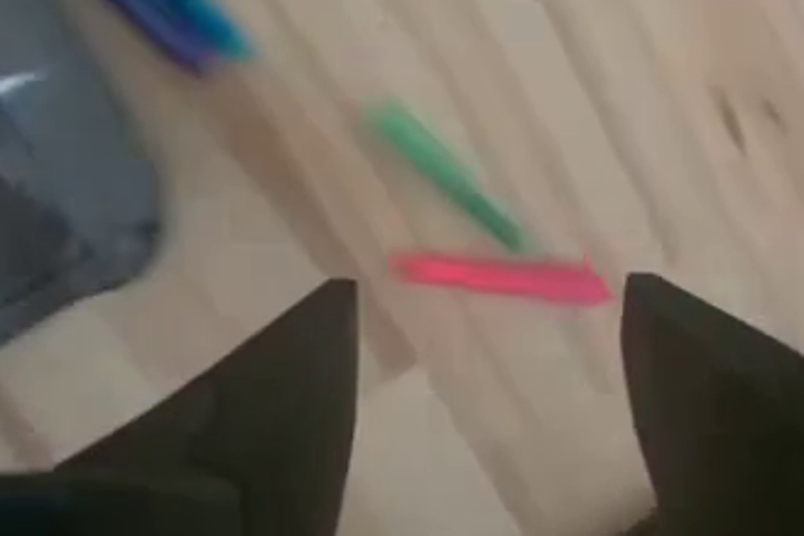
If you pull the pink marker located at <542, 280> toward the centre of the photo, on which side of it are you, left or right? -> left
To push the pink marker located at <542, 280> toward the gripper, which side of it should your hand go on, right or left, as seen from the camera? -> right
